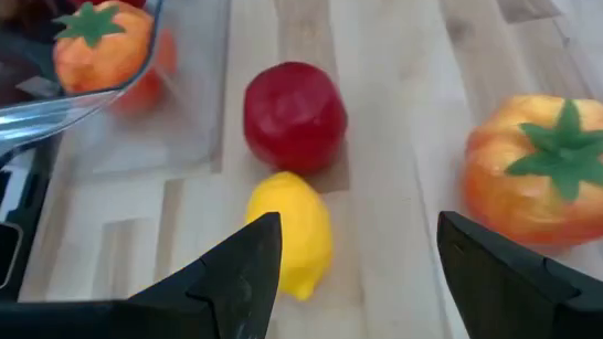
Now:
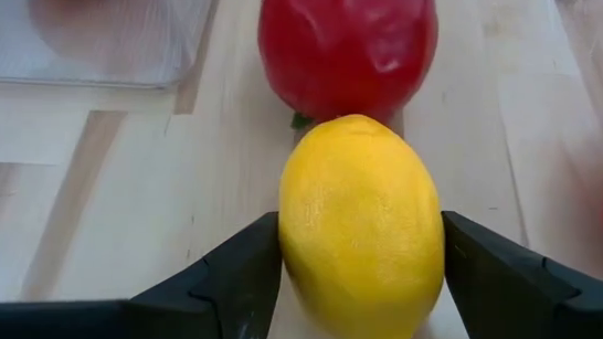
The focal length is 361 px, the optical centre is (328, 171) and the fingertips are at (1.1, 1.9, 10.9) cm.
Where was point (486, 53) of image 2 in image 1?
[401, 94]
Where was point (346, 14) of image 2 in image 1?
[280, 119]
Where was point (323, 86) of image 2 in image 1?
[279, 156]
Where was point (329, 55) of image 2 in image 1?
[277, 140]
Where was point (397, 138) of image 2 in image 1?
[301, 184]
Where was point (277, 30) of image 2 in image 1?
[250, 129]
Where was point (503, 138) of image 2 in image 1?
[411, 154]
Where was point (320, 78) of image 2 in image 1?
[277, 153]
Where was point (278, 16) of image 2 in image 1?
[248, 123]
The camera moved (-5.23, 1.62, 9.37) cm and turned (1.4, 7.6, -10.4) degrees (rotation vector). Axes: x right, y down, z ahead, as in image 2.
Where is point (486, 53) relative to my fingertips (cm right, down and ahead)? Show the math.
Same point in image 1: (401, 94)
Lens distortion: small
Without the rotation = (401, 94) rotated by (-1.4, -7.6, 10.4) degrees = (364, 114)
Disparity in x = 364 - 486 = -122 px
Pixels from centre = 364 - 328 = 36 px
Depth = (focal length · move right - pixels from centre · move ahead) / disparity = (361 · (-5.23) - 36 · 9.37) / (-122) = (-1888.03 - 337.32) / (-122) = -2225.35 / (-122) = 18.2 cm
Right of the camera = (x - centre x) · depth / focal length = (486 - 328) · 18.2 / 361 = 8.0 cm
Down from the camera = (y - centre y) · depth / focal length = (53 - 171) · 18.2 / 361 = -5.9 cm
Offset = (right, down, depth) - fingertips = (8.0, -5.9, 18.2) - (1.1, 1.9, 10.9) = (6.9, -7.8, 7.3) cm
Is that point where the fingertips would close? no
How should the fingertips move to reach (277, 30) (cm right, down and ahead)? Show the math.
Same point in image 1: (250, 129)
Lens distortion: small
Without the rotation = (250, 129) rotated by (-1.4, -7.6, 10.4) degrees = (207, 118)
Disparity in y = 118 - 30 = 88 px
Pixels from centre = 118 - 171 = -53 px
Depth = (focal length · move down - pixels from centre · move ahead) / disparity = (361 · 1.62 - (-53) · 9.37) / 88 = (584.82 - (-496.61)) / 88 = 1081.43 / 88 = 12.3 cm
Right of the camera = (x - centre x) · depth / focal length = (277 - 328) · 12.3 / 361 = -1.7 cm
Down from the camera = (y - centre y) · depth / focal length = (30 - 171) · 12.3 / 361 = -4.8 cm
Offset = (right, down, depth) - fingertips = (-1.7, -4.8, 12.3) - (1.1, 1.9, 10.9) = (-2.8, -6.7, 1.4) cm
Is that point where the fingertips would close? no
